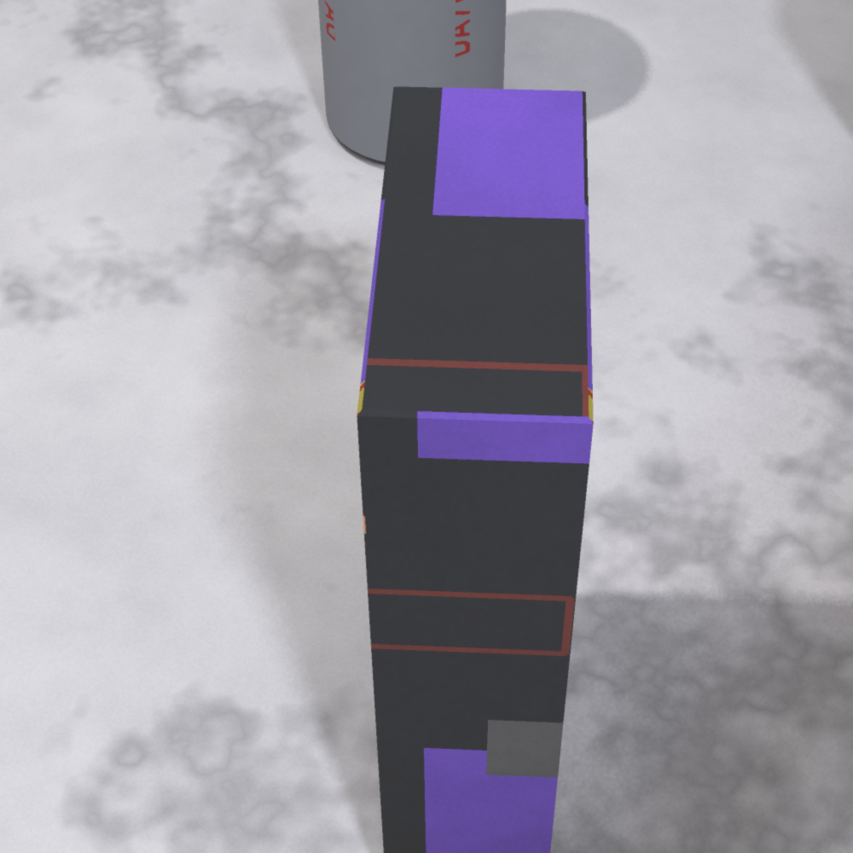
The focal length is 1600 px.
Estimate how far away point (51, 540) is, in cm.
47.0
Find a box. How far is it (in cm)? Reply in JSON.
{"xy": [476, 461], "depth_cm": 27.1}
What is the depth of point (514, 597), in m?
0.30
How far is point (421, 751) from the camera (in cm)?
34.2
